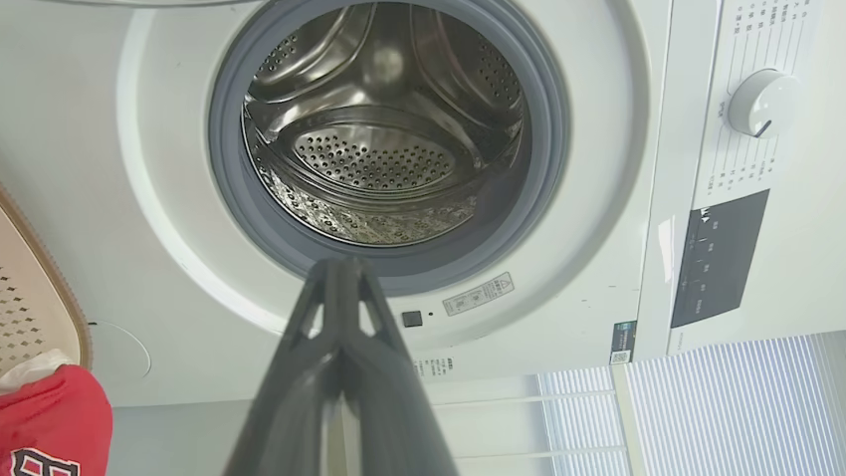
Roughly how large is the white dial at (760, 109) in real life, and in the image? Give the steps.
Physical span ≈ 5.7 cm
Edges: (754, 137), (770, 69)
Span in pixels = √((770 - 754)² + (137 - 69)²) = 70 px
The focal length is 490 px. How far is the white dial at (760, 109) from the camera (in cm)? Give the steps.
Distance from the camera = focal length × physical span / span in pixels = 490 × 5.7 / 70 = 39.9 cm
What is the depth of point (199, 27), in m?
0.425
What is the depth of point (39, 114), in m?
0.454
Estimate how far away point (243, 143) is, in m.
0.495
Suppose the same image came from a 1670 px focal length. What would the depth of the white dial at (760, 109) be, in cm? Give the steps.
Distance from the camera = focal length × physical span / span in pixels = 1670 × 5.7 / 70 = 136.0 cm
